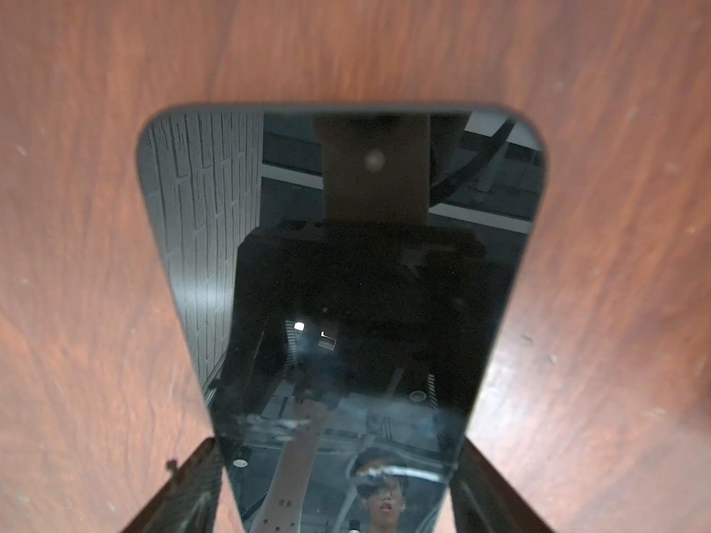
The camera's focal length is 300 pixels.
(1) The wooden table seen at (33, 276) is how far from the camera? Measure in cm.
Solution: Roughly 7.9 cm.
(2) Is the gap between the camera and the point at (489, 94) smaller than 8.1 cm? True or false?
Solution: True.
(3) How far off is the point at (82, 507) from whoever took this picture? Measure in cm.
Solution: Roughly 13.2 cm.
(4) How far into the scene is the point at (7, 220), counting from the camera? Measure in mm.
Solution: Roughly 73 mm.
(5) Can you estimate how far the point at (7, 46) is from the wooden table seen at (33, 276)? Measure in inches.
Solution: Roughly 2.1 in.
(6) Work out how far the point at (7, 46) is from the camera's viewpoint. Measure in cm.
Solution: Roughly 5.8 cm.
